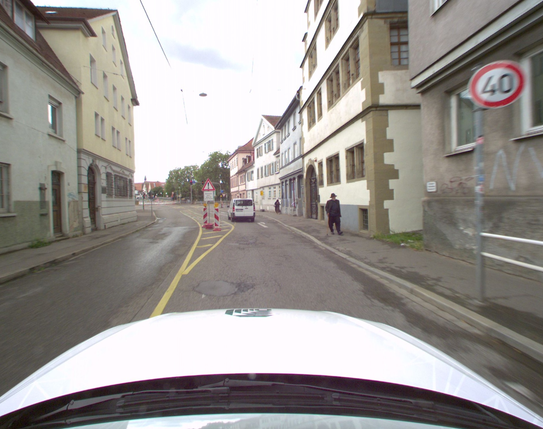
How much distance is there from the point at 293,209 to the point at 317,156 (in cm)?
889

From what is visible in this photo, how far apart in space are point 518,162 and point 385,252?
142 inches

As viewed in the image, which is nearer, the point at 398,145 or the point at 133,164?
the point at 398,145

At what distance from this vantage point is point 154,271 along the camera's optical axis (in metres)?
6.38

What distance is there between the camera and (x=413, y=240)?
29.6 ft

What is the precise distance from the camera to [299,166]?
23.2 meters

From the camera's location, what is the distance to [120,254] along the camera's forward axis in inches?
338

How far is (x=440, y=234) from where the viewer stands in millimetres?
7245

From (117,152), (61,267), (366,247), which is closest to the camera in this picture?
(61,267)

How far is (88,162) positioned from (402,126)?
606 inches

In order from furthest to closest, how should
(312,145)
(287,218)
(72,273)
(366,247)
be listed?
(287,218)
(312,145)
(366,247)
(72,273)

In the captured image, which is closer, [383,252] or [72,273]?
[72,273]

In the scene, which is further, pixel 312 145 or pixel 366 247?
pixel 312 145

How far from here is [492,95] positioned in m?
4.02

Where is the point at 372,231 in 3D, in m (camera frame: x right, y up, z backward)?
(3.63, -0.58, -10.90)

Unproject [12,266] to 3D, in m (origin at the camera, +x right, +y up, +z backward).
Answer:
(-6.54, -1.31, -6.60)

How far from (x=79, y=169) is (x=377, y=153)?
14.0 m

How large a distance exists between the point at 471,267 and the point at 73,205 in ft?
49.5

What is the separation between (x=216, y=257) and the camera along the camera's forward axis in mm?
8061

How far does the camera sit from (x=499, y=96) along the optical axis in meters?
4.00

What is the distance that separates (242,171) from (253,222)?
30.1 m

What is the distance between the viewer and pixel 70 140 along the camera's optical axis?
40.8 ft

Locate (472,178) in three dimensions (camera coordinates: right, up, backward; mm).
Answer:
(4060, 746, -6213)
